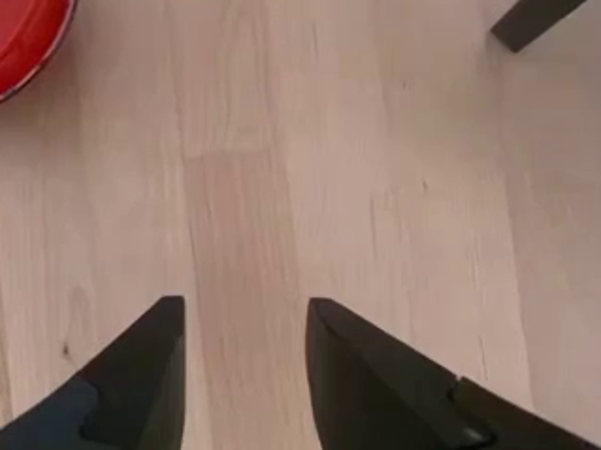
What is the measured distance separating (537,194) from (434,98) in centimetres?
6.3

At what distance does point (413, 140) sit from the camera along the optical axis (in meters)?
0.297

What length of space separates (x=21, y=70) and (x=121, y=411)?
202 millimetres

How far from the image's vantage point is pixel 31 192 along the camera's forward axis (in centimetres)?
28.2

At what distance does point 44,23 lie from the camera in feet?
0.735

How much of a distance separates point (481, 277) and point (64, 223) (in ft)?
0.637

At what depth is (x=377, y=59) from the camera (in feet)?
0.981

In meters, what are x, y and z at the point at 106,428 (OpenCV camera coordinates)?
(-0.020, 0.021, 0.060)

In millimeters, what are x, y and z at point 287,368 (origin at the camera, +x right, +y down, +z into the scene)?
(-7, 66, 285)

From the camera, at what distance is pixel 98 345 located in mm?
279

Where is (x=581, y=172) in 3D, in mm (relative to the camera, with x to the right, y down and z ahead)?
(122, -23, 302)

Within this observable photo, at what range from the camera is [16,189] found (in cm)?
28.2

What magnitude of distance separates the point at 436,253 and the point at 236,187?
0.313 ft

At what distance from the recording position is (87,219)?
0.284m

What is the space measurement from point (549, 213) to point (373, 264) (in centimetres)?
8.0

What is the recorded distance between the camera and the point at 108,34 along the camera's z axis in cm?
29.1

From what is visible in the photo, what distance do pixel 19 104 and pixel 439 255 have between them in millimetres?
212

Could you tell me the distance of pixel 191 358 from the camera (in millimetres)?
282
